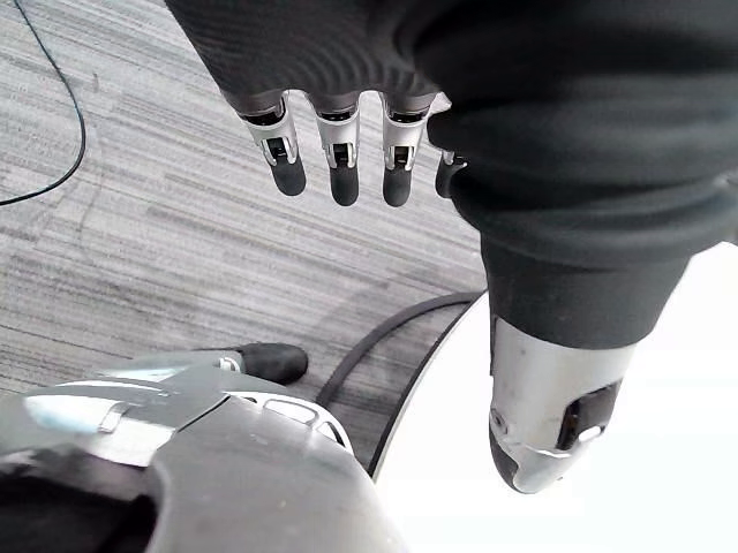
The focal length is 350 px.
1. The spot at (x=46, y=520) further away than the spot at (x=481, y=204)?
Yes
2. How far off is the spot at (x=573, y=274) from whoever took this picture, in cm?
6.1 cm
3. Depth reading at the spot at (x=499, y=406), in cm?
8.8 cm
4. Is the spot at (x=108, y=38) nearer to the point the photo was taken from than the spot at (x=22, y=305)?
No
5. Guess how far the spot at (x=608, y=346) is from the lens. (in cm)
6.7 cm
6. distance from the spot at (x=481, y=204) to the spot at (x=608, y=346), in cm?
3.7 cm
